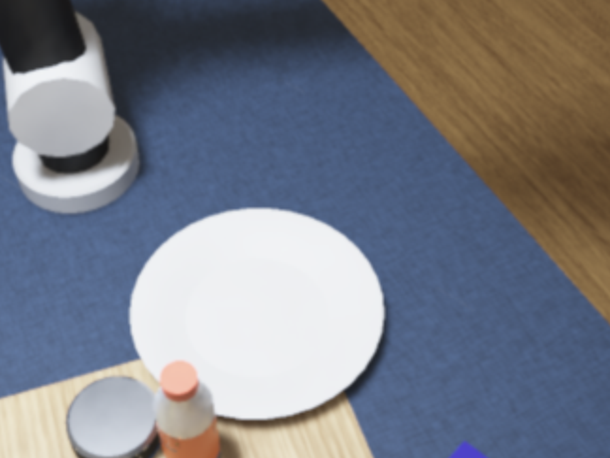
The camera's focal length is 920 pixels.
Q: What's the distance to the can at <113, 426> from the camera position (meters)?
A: 0.794 m
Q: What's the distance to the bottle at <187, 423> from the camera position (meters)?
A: 0.724 m
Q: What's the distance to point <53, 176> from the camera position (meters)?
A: 0.984 m
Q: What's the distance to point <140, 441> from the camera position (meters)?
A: 0.785 m
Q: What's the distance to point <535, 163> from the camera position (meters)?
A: 2.125 m
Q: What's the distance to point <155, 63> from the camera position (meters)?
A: 1.158 m
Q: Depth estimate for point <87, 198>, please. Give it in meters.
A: 0.980 m
